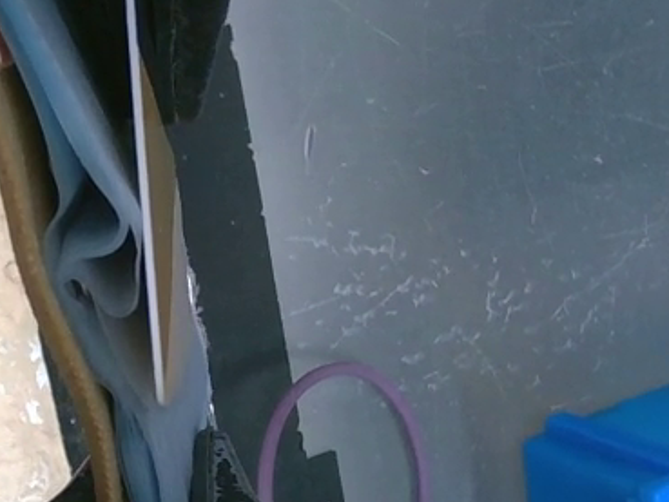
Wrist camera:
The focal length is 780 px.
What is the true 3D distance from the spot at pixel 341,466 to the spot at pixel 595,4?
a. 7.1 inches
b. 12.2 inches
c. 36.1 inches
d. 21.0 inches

b

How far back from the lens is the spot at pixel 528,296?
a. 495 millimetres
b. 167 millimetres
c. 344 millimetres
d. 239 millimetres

a

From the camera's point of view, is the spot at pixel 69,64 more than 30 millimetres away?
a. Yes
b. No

a

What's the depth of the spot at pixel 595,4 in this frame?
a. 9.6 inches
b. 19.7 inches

b

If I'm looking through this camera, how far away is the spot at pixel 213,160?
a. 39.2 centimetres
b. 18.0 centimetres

a

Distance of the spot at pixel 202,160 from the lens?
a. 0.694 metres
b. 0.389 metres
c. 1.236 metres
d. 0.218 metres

b

